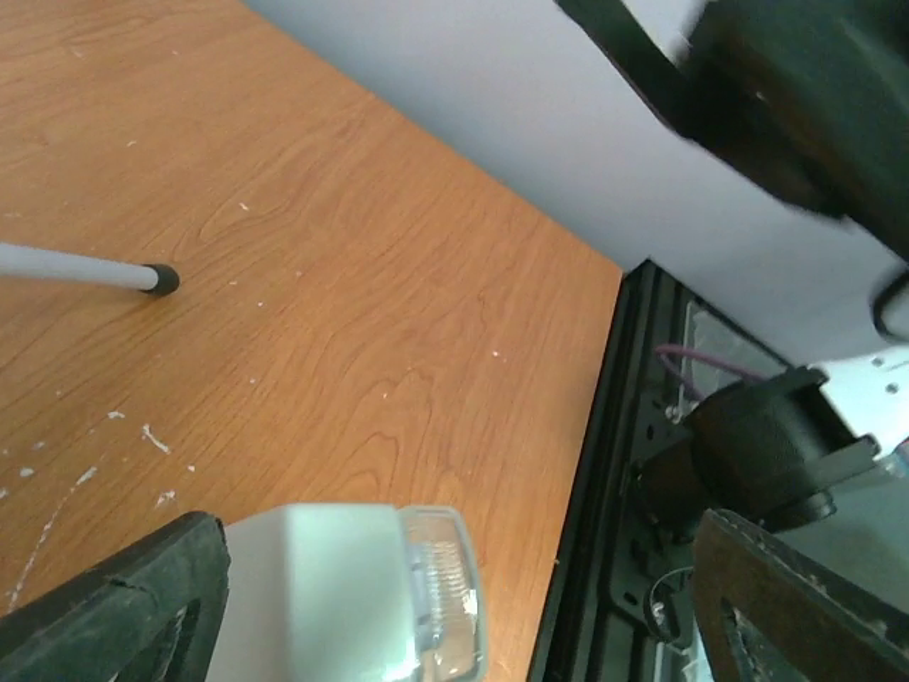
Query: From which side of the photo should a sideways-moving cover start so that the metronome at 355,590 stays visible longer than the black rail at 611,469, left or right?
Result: right
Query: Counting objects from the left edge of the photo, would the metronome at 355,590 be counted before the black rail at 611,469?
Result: yes
